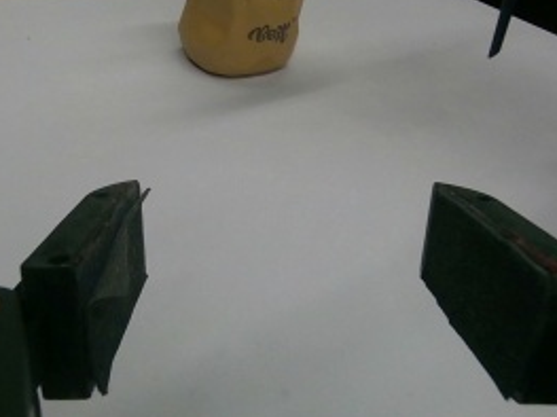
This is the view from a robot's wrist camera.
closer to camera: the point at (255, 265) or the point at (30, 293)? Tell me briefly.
The nearer one is the point at (30, 293).

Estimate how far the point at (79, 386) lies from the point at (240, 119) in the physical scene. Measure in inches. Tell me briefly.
About 9.0 in, straight-line.

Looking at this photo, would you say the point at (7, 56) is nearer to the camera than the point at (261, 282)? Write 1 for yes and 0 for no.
0

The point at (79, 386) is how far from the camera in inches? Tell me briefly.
Depth: 2.8 in.

